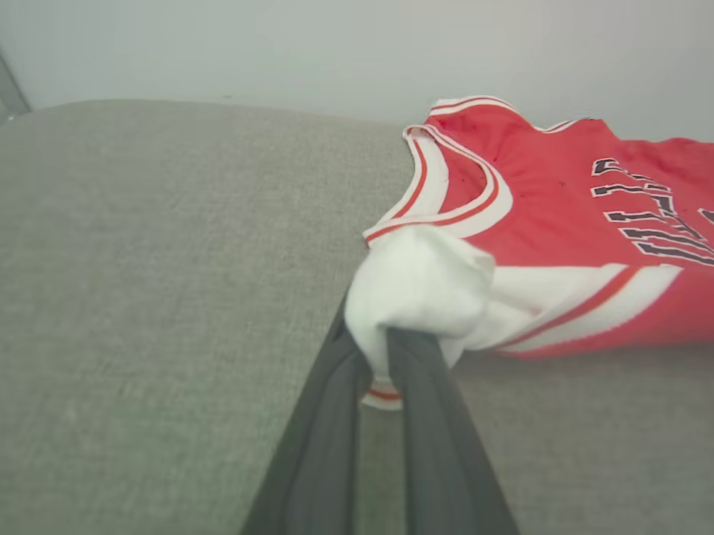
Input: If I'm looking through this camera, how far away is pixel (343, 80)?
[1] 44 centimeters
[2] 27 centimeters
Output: 1
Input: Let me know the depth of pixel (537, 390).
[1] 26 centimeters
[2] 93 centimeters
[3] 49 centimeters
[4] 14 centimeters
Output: 4
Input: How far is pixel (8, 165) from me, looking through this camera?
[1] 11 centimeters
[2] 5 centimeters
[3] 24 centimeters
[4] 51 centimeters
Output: 3
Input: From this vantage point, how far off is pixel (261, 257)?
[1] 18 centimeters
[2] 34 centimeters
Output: 1
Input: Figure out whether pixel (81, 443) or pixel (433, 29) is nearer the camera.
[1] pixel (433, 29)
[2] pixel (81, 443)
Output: 2
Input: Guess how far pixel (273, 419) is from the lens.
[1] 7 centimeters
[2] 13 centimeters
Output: 2
